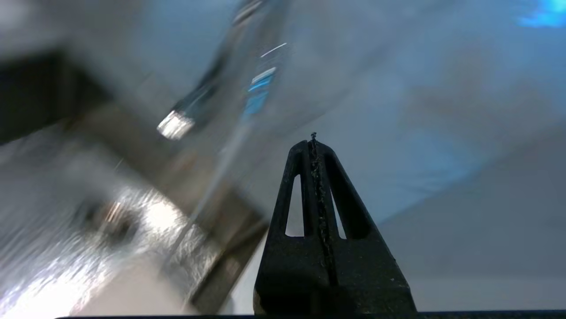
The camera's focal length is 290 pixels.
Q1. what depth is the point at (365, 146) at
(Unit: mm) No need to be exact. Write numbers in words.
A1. five hundred one millimetres

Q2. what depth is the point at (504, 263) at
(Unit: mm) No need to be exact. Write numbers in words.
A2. two hundred eighty-eight millimetres

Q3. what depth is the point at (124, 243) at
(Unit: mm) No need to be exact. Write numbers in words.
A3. five hundred fifty-seven millimetres

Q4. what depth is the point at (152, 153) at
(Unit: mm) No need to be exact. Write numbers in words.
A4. five hundred ninety-eight millimetres

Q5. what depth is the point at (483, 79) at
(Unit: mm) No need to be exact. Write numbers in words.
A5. three hundred eighty-eight millimetres

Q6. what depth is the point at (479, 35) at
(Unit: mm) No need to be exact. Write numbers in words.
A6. three hundred sixty-eight millimetres

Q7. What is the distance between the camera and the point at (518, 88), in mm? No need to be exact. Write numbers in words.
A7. three hundred seventy-nine millimetres

